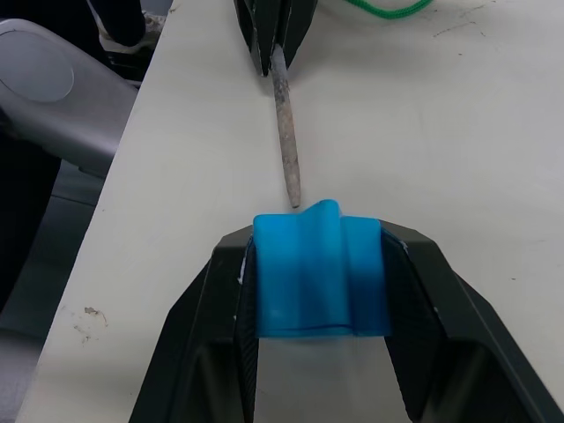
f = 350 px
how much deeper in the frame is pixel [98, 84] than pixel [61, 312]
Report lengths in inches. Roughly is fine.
7 inches.
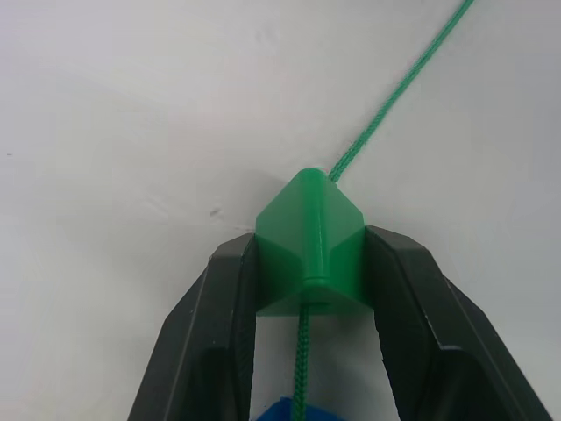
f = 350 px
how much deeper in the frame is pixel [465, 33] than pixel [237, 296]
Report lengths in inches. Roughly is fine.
2 inches.
